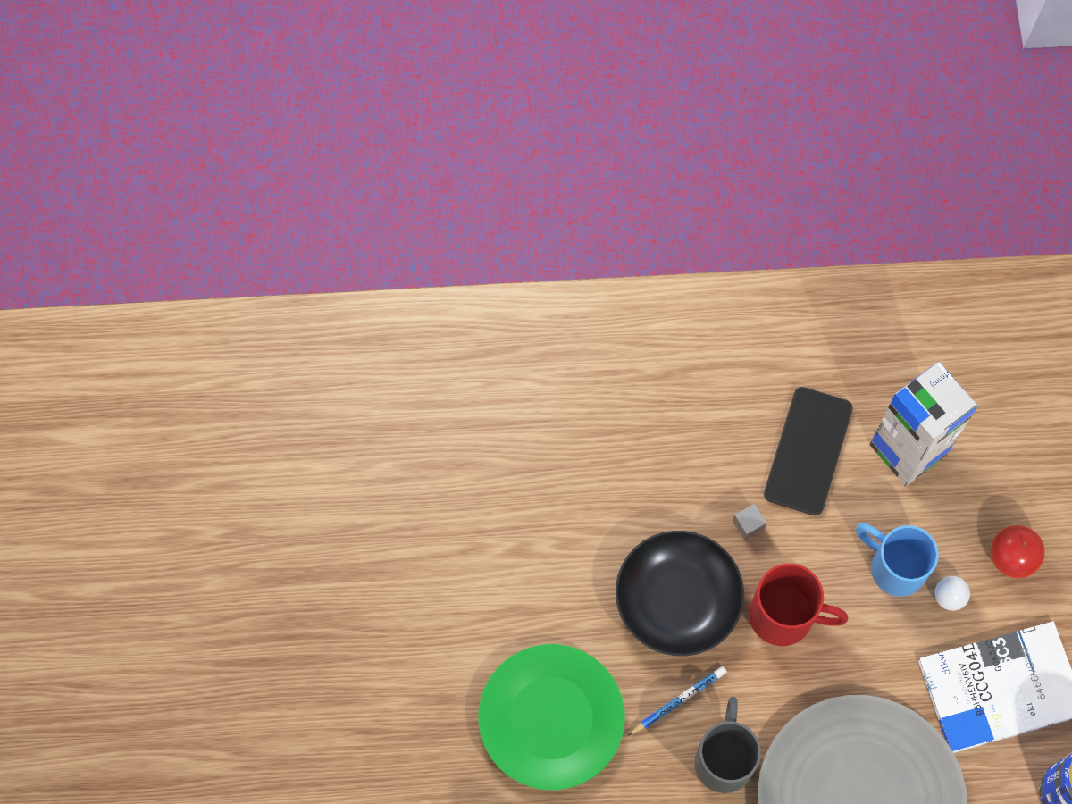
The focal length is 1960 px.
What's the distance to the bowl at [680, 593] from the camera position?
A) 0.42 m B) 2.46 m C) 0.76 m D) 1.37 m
B) 2.46 m

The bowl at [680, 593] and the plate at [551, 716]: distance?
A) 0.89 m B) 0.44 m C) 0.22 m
C) 0.22 m

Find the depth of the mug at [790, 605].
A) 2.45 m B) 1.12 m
A) 2.45 m

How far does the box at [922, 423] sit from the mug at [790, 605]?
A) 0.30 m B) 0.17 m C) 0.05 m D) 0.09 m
A) 0.30 m

